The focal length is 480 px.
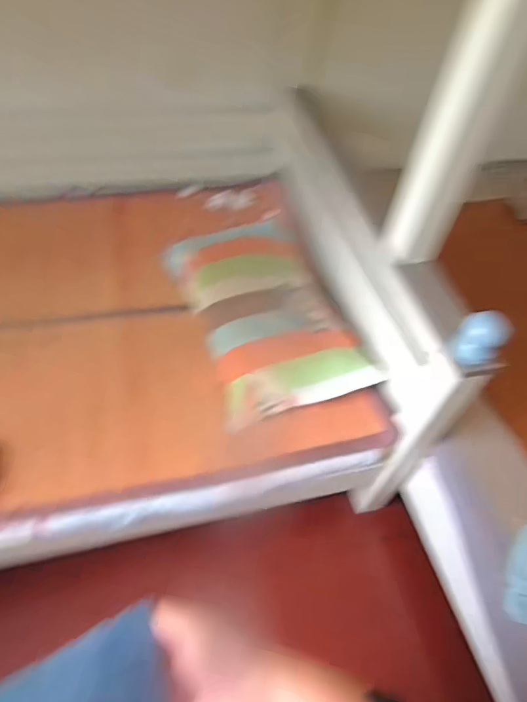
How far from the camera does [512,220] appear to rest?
71.78 inches

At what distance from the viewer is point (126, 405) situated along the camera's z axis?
1226mm

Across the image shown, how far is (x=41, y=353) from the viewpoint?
128.8 cm

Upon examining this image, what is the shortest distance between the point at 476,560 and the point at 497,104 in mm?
934

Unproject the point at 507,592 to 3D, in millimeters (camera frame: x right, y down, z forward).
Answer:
(518, 514, 1015)

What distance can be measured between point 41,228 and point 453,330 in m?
1.47

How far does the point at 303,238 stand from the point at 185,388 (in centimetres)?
60.6

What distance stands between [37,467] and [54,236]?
965 mm

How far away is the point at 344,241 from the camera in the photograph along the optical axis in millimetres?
1374

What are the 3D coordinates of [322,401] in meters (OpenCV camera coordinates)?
(0.148, 0.128, 1.203)

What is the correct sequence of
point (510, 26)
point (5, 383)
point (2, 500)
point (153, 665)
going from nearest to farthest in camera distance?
point (153, 665)
point (510, 26)
point (2, 500)
point (5, 383)

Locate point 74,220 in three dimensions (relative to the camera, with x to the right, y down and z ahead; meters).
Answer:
(-0.695, -0.481, 1.757)

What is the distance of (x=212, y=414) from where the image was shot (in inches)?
50.30

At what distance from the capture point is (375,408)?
1188 millimetres

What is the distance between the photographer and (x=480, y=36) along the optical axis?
0.74 m

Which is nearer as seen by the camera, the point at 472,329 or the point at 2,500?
the point at 472,329

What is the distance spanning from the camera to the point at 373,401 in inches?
47.28

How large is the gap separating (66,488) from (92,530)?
12.1 centimetres

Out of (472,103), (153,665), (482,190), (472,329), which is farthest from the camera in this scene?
(482,190)

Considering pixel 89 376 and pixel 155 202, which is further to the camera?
pixel 155 202

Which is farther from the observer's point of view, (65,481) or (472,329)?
(65,481)

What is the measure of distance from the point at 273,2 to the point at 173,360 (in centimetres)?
139.5

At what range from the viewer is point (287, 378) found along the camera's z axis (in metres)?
1.17
